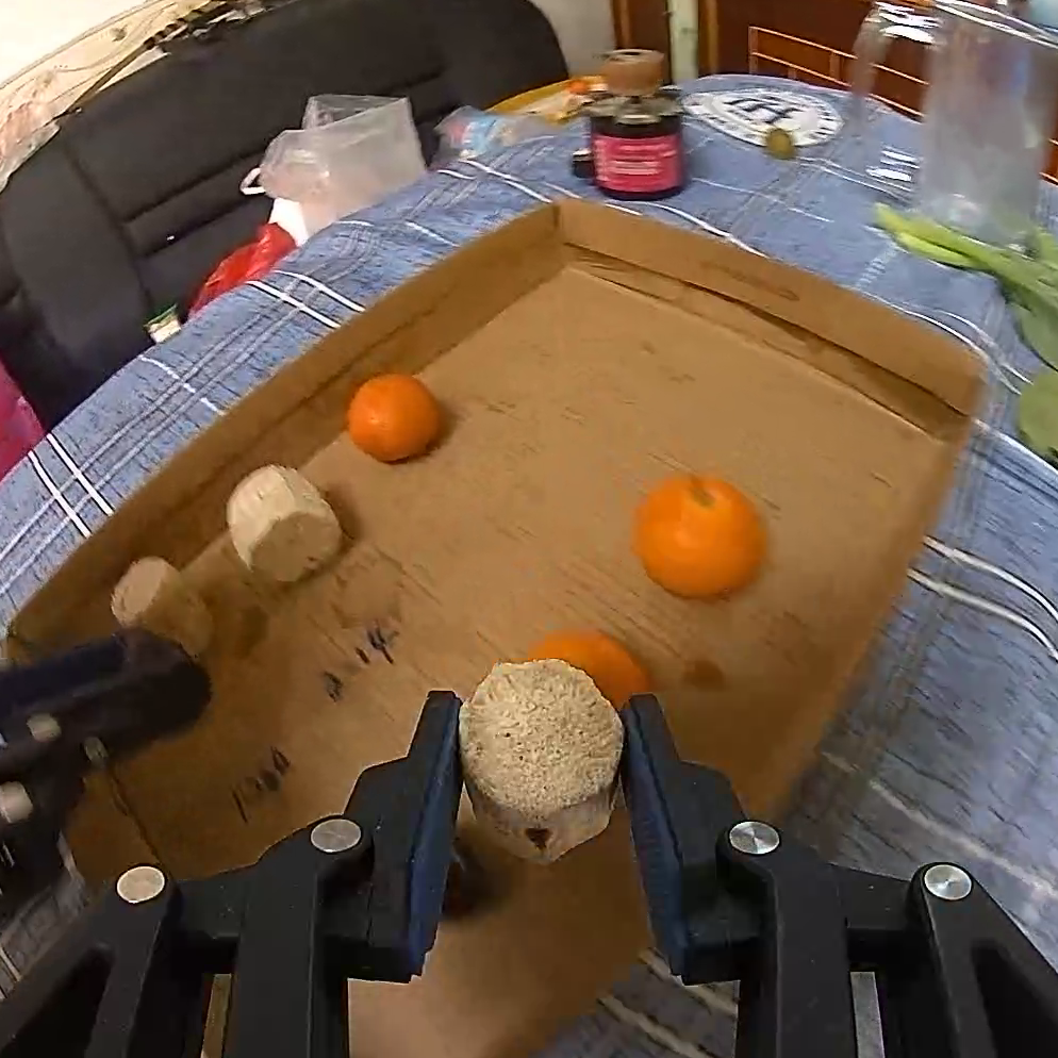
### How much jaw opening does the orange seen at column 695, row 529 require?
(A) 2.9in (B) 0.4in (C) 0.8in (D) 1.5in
(D) 1.5in

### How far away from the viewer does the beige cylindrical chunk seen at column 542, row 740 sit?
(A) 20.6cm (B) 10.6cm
(B) 10.6cm

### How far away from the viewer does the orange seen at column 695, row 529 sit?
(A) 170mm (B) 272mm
(A) 170mm

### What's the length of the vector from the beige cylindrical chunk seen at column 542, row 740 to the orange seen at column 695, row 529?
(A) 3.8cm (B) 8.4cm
(B) 8.4cm

